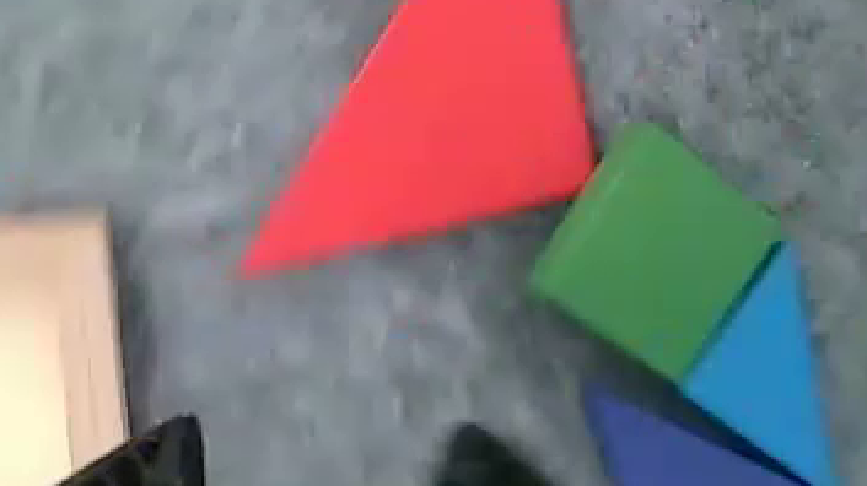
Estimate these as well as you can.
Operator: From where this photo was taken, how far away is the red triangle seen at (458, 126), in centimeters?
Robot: 20.5 cm or so.
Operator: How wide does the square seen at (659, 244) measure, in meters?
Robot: I'd estimate 0.034 m.
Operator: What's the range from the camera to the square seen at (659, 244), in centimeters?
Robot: It's 20.4 cm away.
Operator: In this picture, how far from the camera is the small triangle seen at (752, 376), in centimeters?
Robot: Maybe 20.5 cm.
